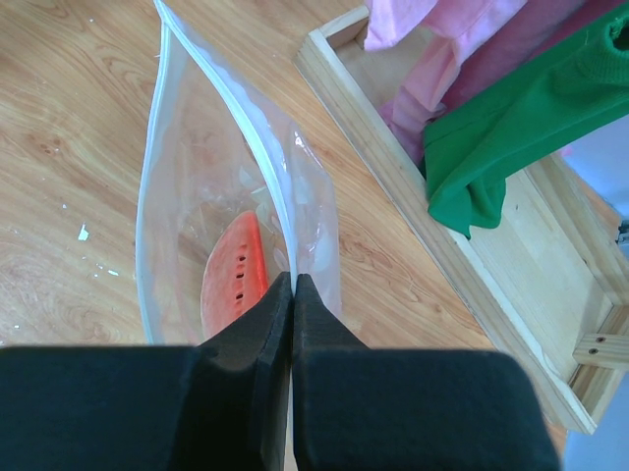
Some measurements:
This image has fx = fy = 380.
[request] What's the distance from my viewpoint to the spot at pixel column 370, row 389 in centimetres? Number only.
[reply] 3.1
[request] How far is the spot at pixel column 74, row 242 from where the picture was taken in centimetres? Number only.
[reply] 32.5
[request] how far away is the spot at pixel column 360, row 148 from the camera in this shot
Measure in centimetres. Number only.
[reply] 44.4
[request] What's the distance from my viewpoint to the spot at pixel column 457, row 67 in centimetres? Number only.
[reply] 27.5
